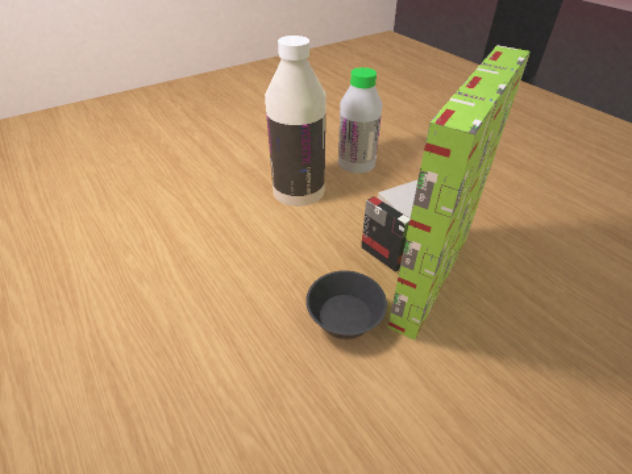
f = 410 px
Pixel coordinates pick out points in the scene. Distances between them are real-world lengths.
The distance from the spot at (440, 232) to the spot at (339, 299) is 141 millimetres.
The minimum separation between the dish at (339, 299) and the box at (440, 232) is 4 millimetres.
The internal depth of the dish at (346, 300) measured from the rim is 20 millimetres.
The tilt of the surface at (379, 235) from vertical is 0 degrees.
